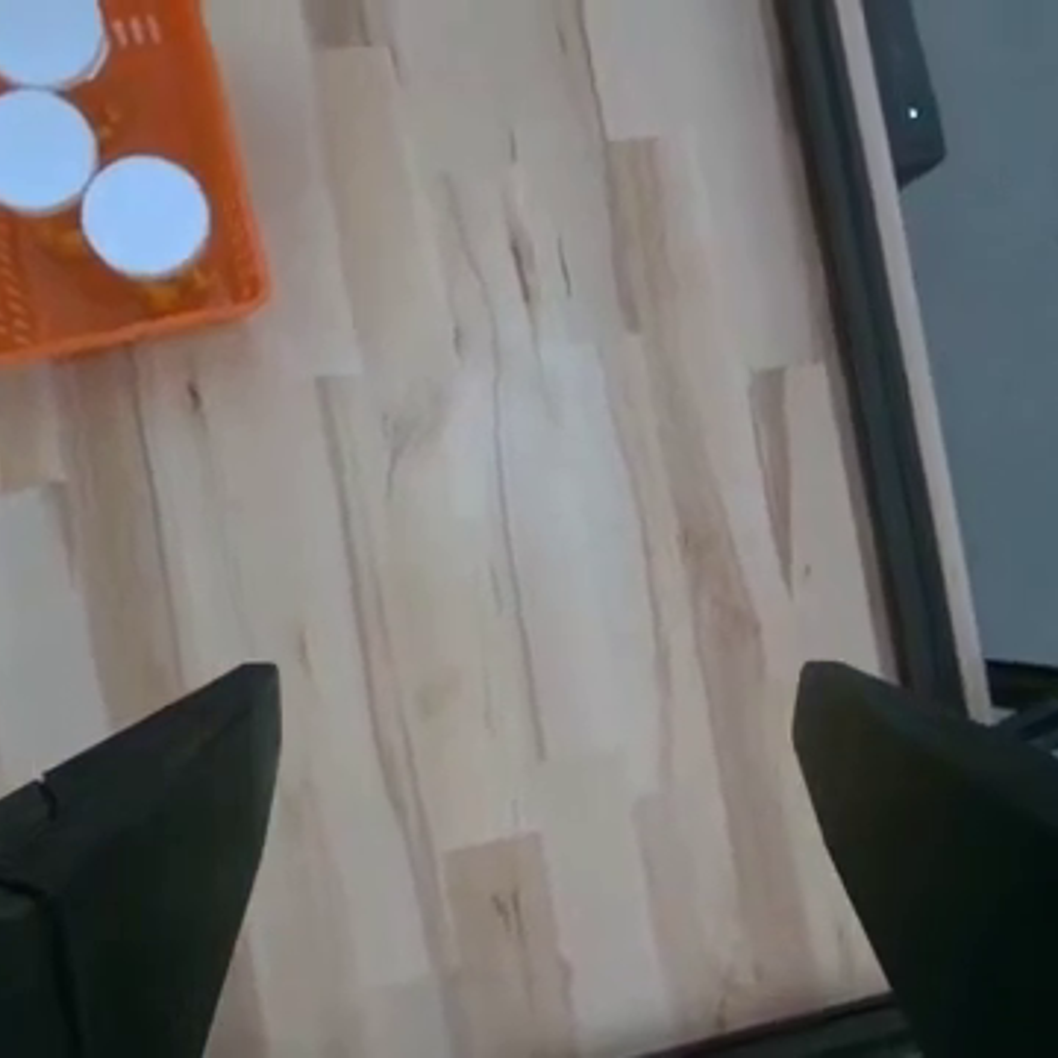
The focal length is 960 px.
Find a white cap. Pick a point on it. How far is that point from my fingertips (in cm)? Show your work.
Where the fingertips would meet: at (540, 699), depth ≈ 10.9 cm
White cap: at (142, 207), depth ≈ 34.7 cm
Forward = object depth − fingertip depth = 34.7 − 10.9 = 23.8 cm
Right of the fingertips ≈ -12.2 cm
Down from the fingertips ≈ -13.8 cm
Straight-line distance = √(forward² + right² + down²) = √(23.8² + (-12.2)² + (-13.8)²) = 30.1 cm
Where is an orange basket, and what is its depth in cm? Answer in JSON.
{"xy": [39, 307], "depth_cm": 40.5}
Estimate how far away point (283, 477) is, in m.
0.417
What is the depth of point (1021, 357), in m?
1.369
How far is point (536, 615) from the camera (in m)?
0.428
